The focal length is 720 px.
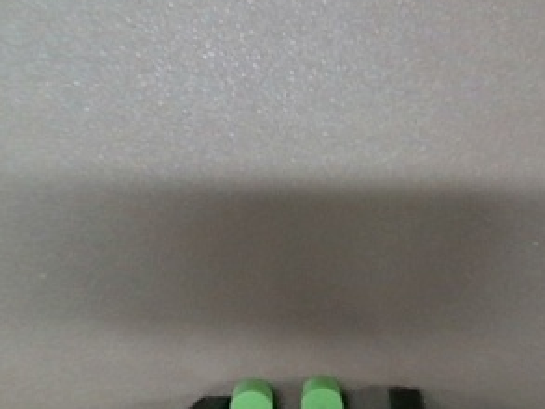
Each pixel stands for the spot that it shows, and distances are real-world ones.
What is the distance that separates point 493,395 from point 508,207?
0.041m

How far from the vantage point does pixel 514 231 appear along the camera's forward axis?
15.2 cm

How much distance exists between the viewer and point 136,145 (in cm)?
15.3

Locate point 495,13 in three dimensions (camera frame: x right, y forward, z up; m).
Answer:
(0.048, 0.147, 0.041)

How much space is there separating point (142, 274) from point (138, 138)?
0.028 metres

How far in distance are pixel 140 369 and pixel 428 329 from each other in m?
0.062

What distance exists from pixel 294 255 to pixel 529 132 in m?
0.057

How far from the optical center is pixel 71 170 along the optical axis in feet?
0.505

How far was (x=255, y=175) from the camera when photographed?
0.501 feet

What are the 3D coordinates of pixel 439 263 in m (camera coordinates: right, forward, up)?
(0.036, 0.153, -0.012)

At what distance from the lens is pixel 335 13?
5.86 inches

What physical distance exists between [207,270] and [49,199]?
0.117 ft

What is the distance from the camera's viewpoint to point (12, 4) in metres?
0.151

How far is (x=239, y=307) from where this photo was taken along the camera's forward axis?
0.510 ft

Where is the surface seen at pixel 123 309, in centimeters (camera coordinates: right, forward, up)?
(-3.1, 15.6, -2.2)

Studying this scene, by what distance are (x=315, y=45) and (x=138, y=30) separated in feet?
0.120

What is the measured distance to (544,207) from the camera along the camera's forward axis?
151mm

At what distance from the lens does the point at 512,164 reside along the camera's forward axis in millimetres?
150
